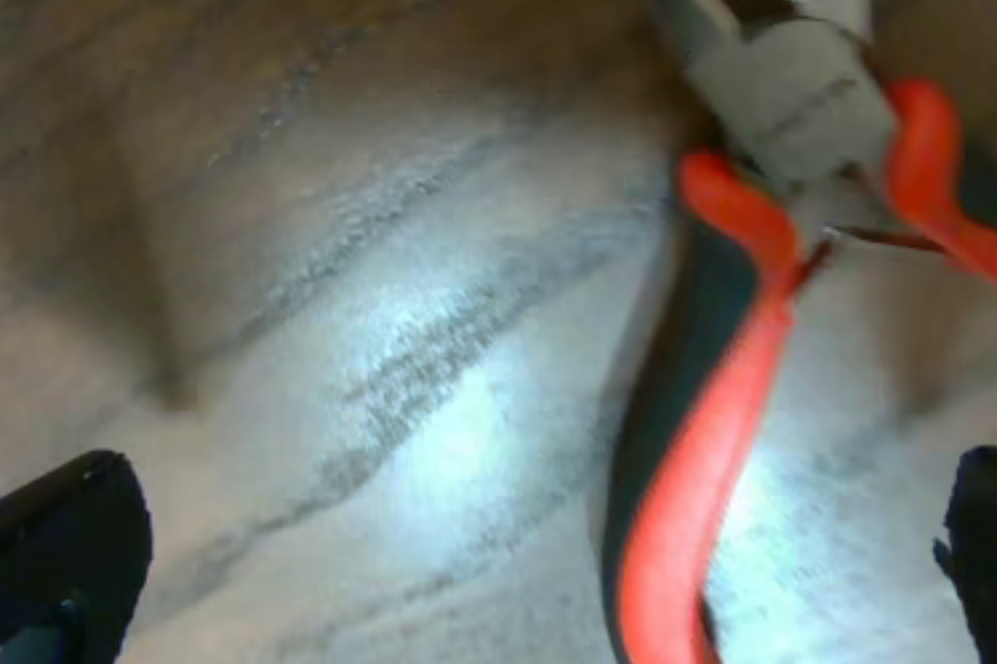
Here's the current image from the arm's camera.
Operator: How distant is the pliers near (x=833, y=129) from the gripper fingertips?
1: 37 mm 2: 26 mm 3: 19 mm 4: 53 mm
Robot: 4
